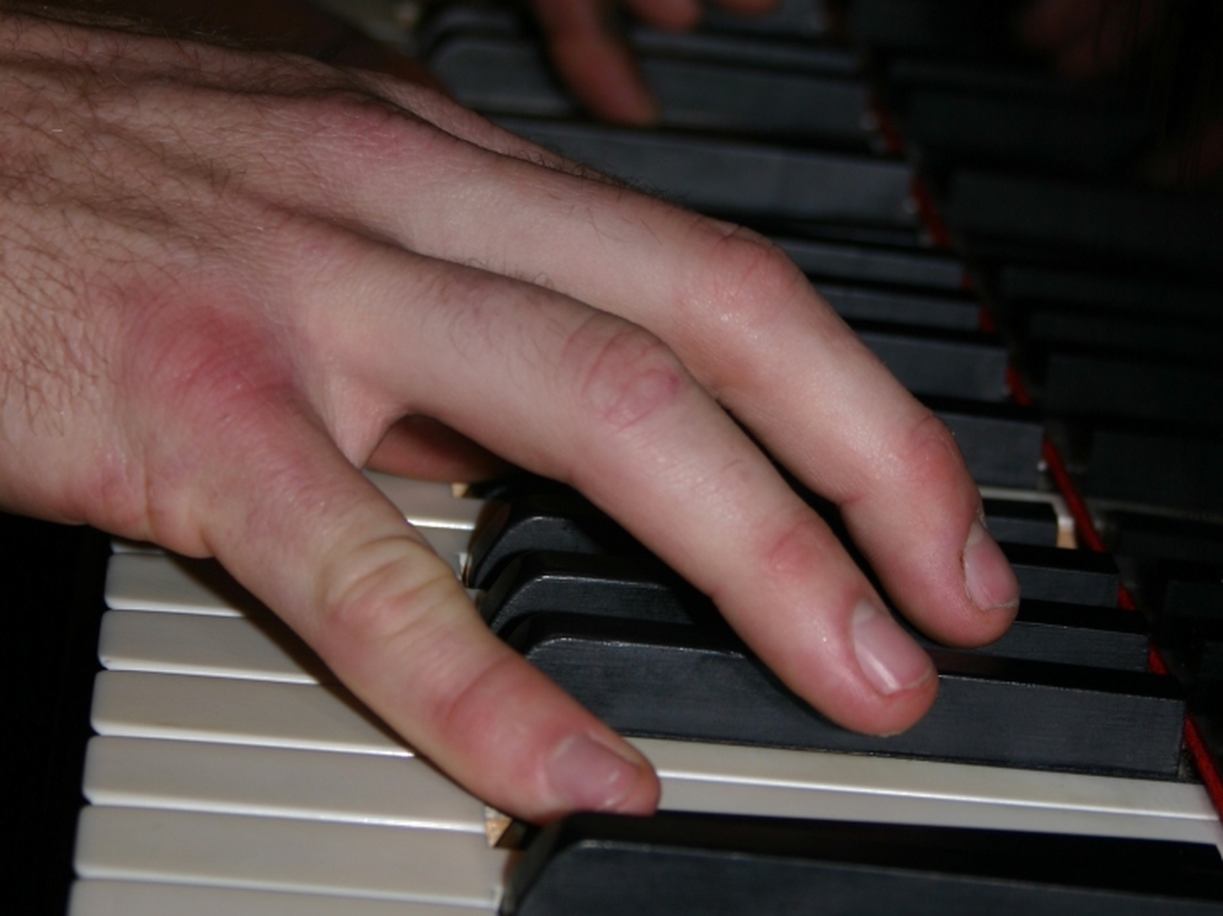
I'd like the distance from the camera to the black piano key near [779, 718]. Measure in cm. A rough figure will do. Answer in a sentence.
I'd estimate 34 cm.
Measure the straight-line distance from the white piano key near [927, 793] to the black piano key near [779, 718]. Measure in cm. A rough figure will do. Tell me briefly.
Roughly 2 cm.
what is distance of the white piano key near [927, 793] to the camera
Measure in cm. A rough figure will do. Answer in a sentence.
The depth is 34 cm.
